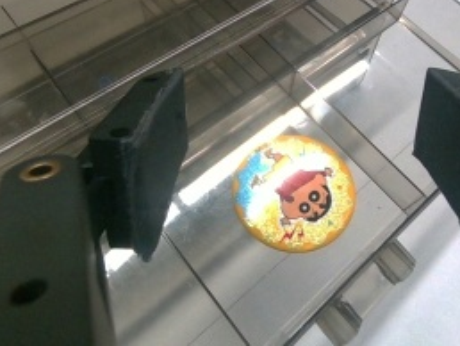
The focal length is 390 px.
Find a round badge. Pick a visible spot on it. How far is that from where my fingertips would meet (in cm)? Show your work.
Where the fingertips would meet: pixel (295, 115), depth ≈ 10.8 cm
Round badge: pixel (295, 191), depth ≈ 13.4 cm
Forward = object depth - fingertip depth = 13.4 - 10.8 = 2.6 cm
Right of the fingertips ≈ 0.1 cm
Down from the fingertips ≈ 2.5 cm
Straight-line distance = √(forward² + right² + down²) = √(2.6² + 0.1² + 2.5²) = 3.6 cm
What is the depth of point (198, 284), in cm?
18.7
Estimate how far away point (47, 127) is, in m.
0.103
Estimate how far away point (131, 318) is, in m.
0.177
